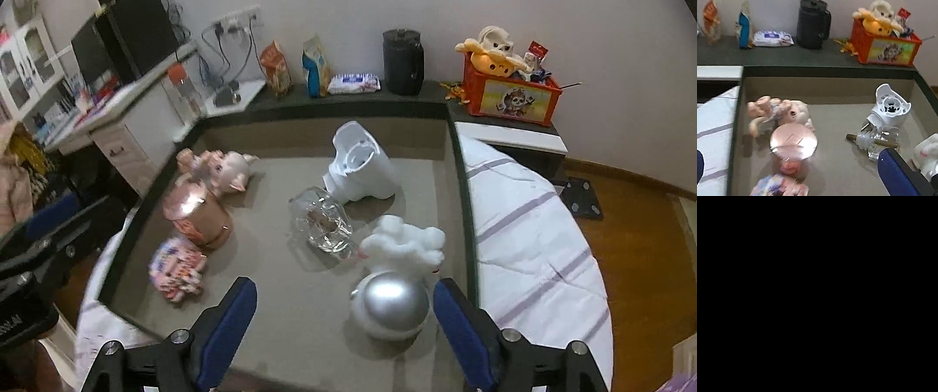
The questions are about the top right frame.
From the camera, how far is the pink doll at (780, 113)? about 23.3cm
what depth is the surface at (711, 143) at about 23.7cm
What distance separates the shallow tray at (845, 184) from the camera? about 23.0cm
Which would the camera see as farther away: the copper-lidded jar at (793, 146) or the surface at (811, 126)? the surface at (811, 126)
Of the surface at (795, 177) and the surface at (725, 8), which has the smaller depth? the surface at (795, 177)
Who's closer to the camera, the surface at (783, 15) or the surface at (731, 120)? the surface at (731, 120)
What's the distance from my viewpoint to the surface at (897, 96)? about 27.9cm
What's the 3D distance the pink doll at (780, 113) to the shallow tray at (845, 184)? about 11.0cm
